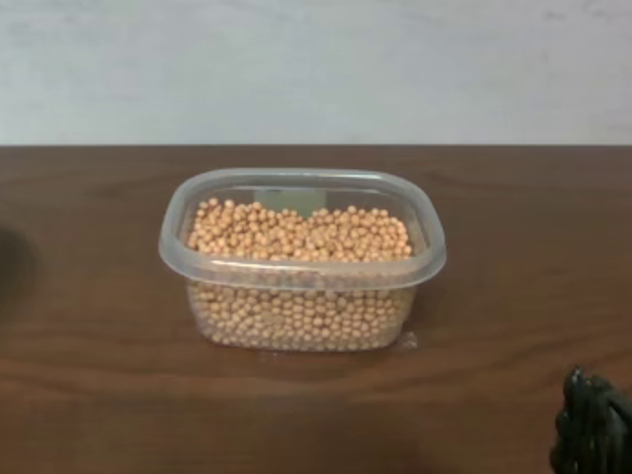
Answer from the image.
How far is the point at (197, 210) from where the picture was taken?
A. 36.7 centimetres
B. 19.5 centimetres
A.
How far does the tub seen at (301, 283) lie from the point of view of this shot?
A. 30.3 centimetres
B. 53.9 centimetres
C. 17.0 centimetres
A.
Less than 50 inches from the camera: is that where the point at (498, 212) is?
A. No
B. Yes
B.
